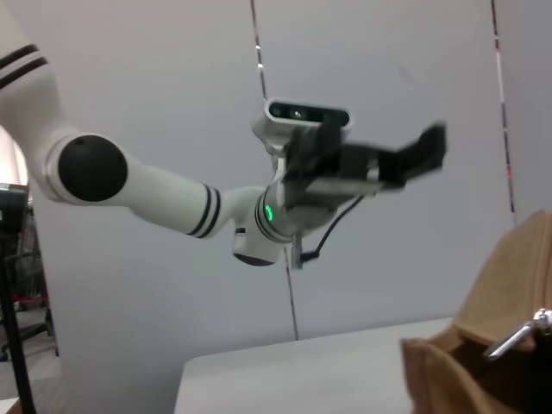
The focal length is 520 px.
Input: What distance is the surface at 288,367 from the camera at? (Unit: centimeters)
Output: 75.0 cm.
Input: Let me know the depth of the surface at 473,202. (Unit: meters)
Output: 0.904 m.
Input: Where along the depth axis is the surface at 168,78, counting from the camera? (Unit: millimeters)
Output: 838 mm.
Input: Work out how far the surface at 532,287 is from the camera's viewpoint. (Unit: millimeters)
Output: 265 mm.
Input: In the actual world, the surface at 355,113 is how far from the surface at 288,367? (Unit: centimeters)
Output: 42.2 cm.
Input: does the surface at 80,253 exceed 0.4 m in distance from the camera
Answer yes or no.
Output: Yes.
